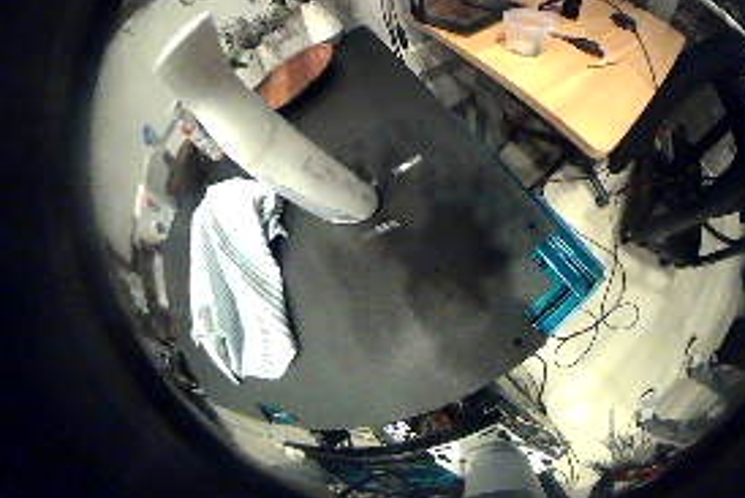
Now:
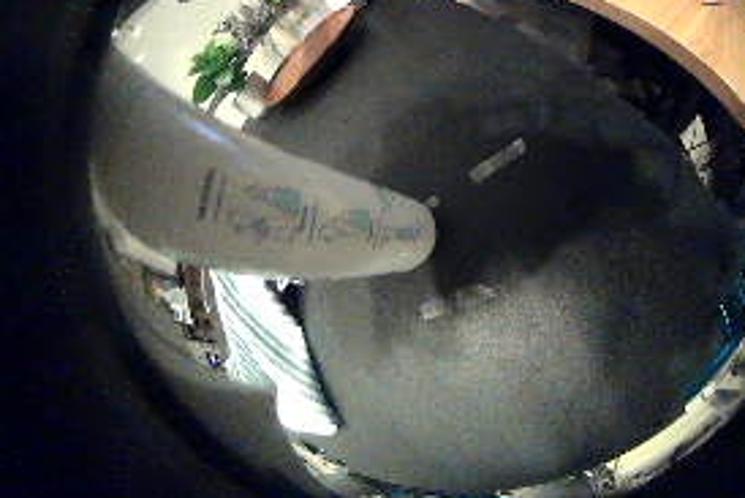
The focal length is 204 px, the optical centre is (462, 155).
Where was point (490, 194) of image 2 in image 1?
[400, 180]
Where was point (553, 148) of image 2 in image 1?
[432, 161]
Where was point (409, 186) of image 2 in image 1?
[360, 176]
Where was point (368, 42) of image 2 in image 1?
[335, 83]
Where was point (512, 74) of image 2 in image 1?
[422, 122]
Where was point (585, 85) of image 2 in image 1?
[457, 131]
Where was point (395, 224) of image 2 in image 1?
[356, 182]
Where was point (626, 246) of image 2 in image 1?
[461, 206]
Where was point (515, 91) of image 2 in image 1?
[421, 131]
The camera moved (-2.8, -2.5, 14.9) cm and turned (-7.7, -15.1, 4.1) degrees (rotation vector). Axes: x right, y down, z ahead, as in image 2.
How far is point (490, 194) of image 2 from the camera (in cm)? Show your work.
Match in image 1: (400, 180)
Lens distortion: small
Corrected for the turn = (400, 180) rotated by (7.7, 15.1, -4.1) degrees = (457, 154)
Disparity in y = 154 - 194 = -40 px
Pixels from centre = 154 - 155 = -1 px
Depth = (focal length * move down - pixels from centre * move ahead) / disparity = (204 * (-2.5) - (-1) * 14.9) / (-40) = (-510 - (-14.9)) / (-40) = -495.1 / (-40) = 12.4 cm
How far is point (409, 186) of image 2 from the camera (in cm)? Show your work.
Match in image 1: (360, 176)
Lens distortion: small
Corrected for the turn = (360, 176) rotated by (7.7, 15.1, -4.1) degrees = (422, 153)
Disparity in y = 153 - 186 = -33 px
Pixels from centre = 153 - 155 = -2 px
Depth = (focal length * move down - pixels from centre * move ahead) / disparity = (204 * (-2.5) - (-2) * 14.9) / (-33) = (-510 - (-29.8)) / (-33) = -480.2 / (-33) = 14.6 cm
